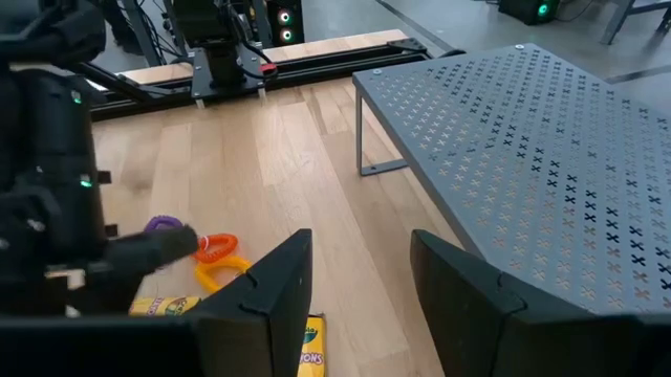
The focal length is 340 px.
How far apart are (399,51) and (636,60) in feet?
8.684

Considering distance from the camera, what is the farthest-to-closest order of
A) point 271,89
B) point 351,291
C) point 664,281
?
point 271,89
point 351,291
point 664,281

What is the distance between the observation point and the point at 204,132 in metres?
0.530

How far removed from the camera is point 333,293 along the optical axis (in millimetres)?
323

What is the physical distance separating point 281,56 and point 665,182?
628mm

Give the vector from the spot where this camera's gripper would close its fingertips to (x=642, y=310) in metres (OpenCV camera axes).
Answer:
(0.138, 0.041, 0.054)

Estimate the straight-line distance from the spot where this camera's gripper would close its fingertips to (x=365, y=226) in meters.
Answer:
0.273

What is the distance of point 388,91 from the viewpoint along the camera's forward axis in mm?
327

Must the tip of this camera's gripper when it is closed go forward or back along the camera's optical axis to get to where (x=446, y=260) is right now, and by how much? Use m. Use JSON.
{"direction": "back", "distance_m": 0.029}

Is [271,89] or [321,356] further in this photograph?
[271,89]

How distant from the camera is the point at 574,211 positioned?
21.0 centimetres

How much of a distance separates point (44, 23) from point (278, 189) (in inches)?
10.48

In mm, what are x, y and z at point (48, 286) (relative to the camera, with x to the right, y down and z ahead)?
(-165, 58, 196)

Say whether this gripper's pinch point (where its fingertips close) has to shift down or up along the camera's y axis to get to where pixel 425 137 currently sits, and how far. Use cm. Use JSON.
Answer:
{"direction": "up", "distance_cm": 5.7}

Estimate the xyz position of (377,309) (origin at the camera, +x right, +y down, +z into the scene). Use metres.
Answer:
(0.040, 0.112, 0.309)

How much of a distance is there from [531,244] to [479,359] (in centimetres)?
15.1

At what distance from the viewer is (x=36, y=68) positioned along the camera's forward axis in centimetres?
21.2

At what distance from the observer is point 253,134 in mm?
519

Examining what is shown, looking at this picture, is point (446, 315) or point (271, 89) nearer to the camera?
point (446, 315)

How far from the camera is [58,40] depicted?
0.216m

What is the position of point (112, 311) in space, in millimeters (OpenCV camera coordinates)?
(-144, 82, 220)

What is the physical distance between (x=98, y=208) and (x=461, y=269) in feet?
0.745

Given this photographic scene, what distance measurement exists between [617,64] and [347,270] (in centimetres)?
291.3

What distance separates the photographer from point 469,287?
70 mm

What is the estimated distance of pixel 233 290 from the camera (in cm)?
6.6

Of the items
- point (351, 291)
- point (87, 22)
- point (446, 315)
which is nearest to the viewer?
point (446, 315)
